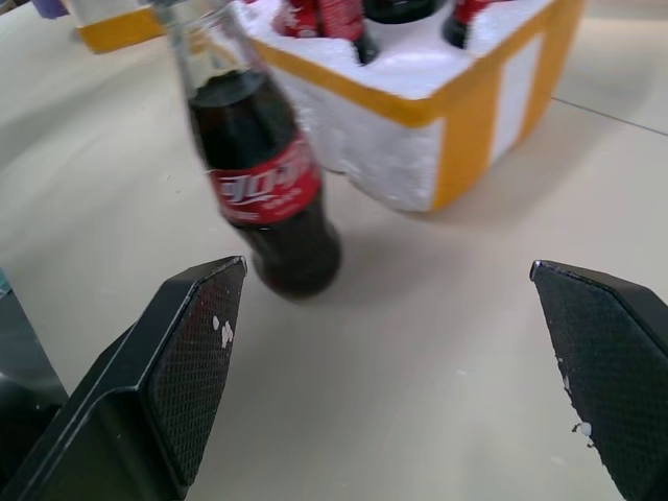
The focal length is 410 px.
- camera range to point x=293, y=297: 25.4 cm
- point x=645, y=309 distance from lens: 6.7 cm
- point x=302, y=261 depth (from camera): 24.0 cm
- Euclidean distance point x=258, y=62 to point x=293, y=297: 13.6 cm
